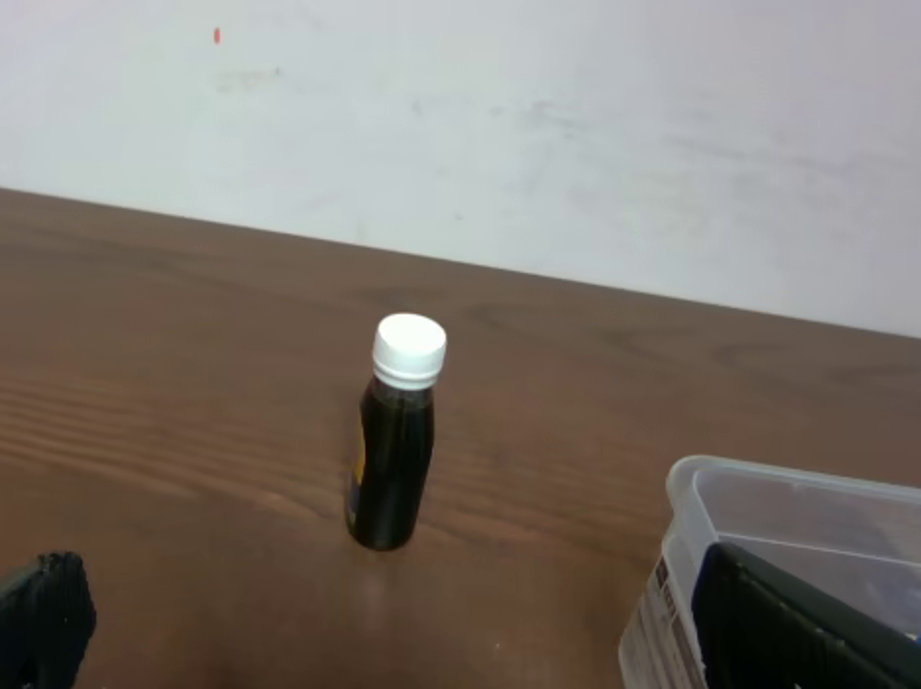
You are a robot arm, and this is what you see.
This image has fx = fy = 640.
**How much more forward travel do the fingers need to be level with the container near (894, 546)?**
Still 12.0 cm.

**Along the direction of approach, how far does the dark bottle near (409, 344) lie ahead of the tips?**
Approx. 16.4 cm.

**With respect to the gripper, is the container near (894, 546) located on the left or on the right?**
Right, judging by the image.

**how far sideways is the dark bottle from the tool tip**
My estimate is 1.3 cm right.

